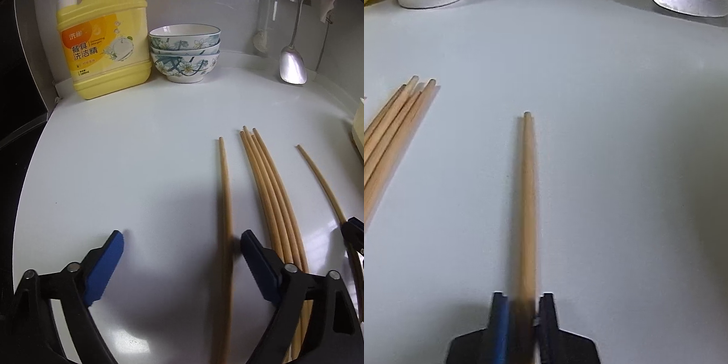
- Camera distance of the white bench at (640,151)?
- 7.6 inches from the camera.
- How far does the camera sit from the single chopstick at (528,205)?
- 6.2 inches from the camera.
- What's the camera's distance to point (597,75)?
- Around 9.5 inches.
